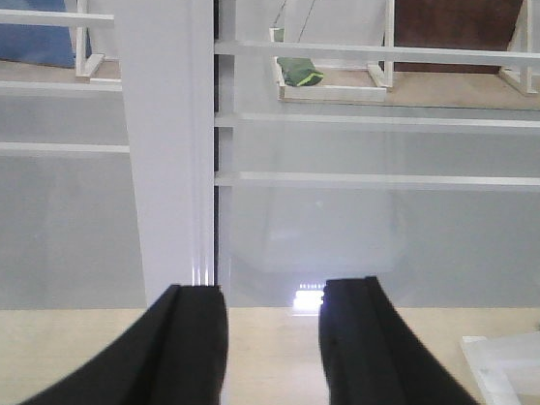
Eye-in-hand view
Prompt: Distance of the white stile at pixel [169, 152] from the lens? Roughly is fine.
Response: 43 cm.

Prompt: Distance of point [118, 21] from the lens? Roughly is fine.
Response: 37 cm.

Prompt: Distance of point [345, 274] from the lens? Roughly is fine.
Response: 60 cm.

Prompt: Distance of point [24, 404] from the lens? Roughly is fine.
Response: 8 cm.

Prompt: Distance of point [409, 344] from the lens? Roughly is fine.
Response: 9 cm.

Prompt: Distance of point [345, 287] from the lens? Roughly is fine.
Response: 10 cm.

